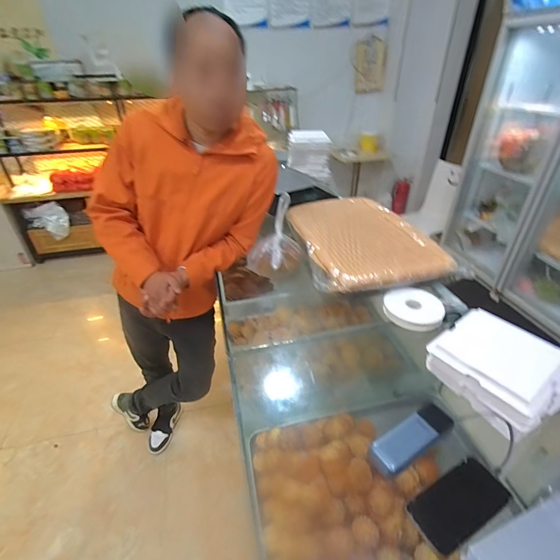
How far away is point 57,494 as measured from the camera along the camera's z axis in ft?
4.780

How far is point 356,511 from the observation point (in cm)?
68.9

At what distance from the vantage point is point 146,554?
49.50 inches

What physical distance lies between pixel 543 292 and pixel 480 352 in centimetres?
148.9

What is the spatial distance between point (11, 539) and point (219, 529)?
84.7 cm

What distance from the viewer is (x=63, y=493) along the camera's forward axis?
1456 mm

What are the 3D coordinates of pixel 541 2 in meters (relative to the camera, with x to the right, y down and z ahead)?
(1.200, -1.274, 1.494)

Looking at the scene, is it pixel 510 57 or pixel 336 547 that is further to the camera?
pixel 510 57

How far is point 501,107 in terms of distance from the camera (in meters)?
1.912

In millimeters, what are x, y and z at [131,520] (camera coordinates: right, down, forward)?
(-626, 1014, 1377)

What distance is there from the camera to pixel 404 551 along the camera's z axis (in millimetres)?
691

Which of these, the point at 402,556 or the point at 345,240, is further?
the point at 345,240

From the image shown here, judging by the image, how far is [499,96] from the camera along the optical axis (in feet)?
6.173

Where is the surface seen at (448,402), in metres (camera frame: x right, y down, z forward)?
(0.499, 0.363, 0.966)

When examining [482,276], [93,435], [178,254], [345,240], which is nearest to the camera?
[178,254]

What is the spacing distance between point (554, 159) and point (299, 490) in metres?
1.813

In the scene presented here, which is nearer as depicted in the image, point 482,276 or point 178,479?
point 178,479

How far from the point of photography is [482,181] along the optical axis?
2142 millimetres

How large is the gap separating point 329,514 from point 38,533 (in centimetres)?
142.2

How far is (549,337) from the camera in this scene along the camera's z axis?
1745mm

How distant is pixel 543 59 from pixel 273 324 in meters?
1.966

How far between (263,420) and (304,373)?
0.636 feet

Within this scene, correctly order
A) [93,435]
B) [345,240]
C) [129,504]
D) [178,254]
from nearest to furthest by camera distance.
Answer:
[178,254], [345,240], [129,504], [93,435]
